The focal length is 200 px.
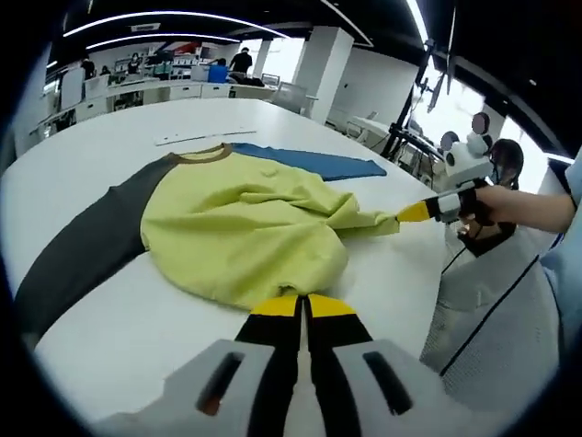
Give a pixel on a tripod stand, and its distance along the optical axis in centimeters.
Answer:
[406, 135], 69.8 centimeters

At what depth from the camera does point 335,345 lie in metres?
0.06

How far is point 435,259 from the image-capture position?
27.4cm

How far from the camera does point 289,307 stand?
9.5 centimetres

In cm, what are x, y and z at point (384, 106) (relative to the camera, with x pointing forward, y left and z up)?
(373.6, -225.1, 271.9)

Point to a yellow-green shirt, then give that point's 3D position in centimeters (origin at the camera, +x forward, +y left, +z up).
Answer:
(245, 227), at (19.0, 4.5, -0.9)

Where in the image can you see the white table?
(135, 338)

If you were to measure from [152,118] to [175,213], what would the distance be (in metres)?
0.54

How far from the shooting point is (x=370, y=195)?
0.39 metres

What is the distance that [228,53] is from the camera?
4.43 meters

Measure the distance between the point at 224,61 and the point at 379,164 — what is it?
4.02 metres

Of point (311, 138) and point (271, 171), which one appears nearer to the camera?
point (271, 171)

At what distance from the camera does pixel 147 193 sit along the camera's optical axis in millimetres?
218

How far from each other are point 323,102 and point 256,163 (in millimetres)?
4347

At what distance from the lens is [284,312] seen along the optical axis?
9.1 centimetres

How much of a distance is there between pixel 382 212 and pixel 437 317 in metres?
0.18

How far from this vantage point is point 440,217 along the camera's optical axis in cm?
21.5

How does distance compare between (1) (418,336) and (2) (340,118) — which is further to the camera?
(2) (340,118)

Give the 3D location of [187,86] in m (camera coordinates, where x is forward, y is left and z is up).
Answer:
(1.566, 1.192, 1.462)

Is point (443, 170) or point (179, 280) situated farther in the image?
point (443, 170)

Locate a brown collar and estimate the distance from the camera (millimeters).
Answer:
[201, 155], 328 millimeters
